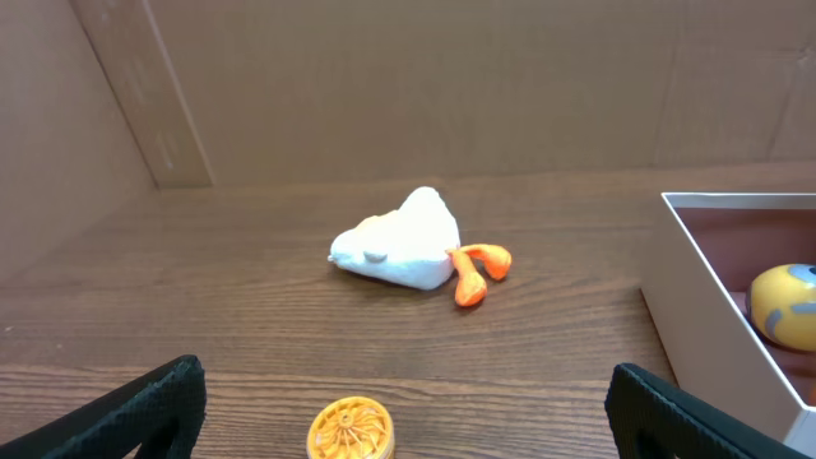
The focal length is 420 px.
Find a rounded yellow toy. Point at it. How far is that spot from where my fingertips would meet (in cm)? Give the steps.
Where the fingertips would meet: pixel (405, 377), depth ≈ 9.5 cm
Rounded yellow toy: pixel (780, 301), depth ≈ 27.1 cm
Ahead = object depth - fingertip depth = 27.1 - 9.5 = 17.6 cm
Right of the fingertips ≈ 24.7 cm
Down from the fingertips ≈ 1.3 cm
Straight-line distance = √(ahead² + right² + down²) = √(17.6² + 24.7² + 1.3²) = 30.4 cm
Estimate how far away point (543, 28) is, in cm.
50.4
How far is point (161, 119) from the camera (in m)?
0.626
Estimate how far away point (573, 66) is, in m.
0.522
